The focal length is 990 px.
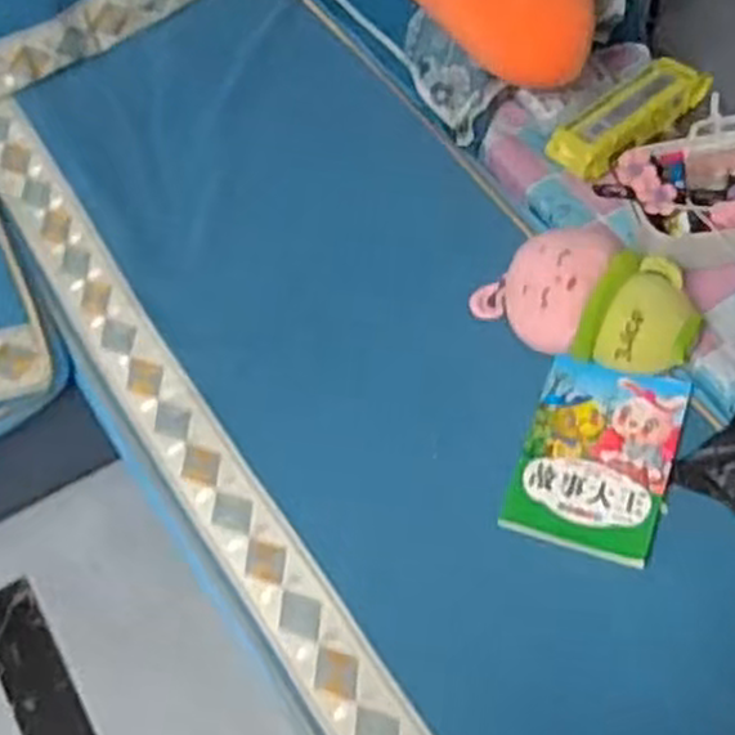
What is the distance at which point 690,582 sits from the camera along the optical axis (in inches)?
43.72

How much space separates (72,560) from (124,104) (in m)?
0.74

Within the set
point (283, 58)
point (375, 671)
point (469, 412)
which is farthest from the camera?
point (283, 58)

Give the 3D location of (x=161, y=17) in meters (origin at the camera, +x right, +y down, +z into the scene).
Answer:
(-0.347, -0.595, 1.696)

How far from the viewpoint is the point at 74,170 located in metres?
1.54

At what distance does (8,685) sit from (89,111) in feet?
2.97

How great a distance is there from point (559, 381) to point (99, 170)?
0.78 meters

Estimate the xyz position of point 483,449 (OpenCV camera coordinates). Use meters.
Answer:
(0.148, 0.103, 1.236)

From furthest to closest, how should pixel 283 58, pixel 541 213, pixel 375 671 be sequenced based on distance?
1. pixel 283 58
2. pixel 541 213
3. pixel 375 671

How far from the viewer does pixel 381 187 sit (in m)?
1.47

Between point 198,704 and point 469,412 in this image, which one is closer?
point 469,412

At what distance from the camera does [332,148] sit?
1.50 m

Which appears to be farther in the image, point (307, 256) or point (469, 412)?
point (307, 256)

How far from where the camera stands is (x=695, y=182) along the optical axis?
4.216 feet

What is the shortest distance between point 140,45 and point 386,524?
952mm

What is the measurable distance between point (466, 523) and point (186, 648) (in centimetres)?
56.1

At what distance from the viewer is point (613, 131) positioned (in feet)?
4.53

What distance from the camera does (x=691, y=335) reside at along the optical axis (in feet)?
3.91

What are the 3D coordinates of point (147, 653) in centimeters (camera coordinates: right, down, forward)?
(-33.5, 43.8, 153.1)

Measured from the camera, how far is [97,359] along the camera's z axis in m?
1.39

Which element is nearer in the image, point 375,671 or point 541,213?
point 375,671

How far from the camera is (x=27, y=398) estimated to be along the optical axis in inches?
55.89

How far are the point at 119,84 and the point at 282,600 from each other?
92.2 cm
